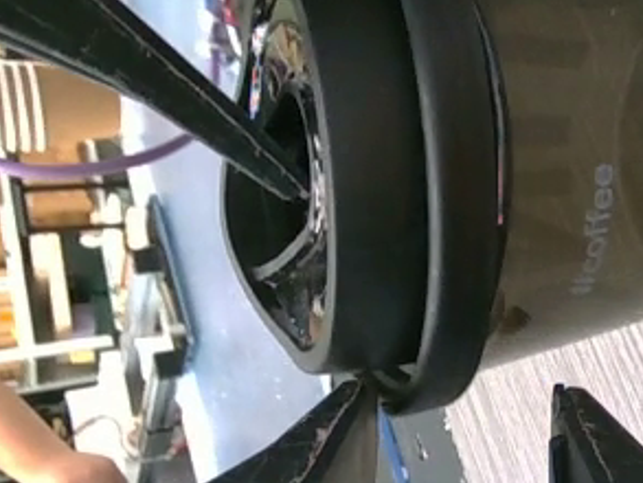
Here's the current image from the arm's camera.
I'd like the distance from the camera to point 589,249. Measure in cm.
12.8
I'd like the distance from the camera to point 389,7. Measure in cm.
12.5
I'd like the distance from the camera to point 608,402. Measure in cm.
24.3
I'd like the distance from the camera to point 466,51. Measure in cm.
11.5
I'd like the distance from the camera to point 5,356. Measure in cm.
396.1
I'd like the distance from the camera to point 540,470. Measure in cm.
28.2
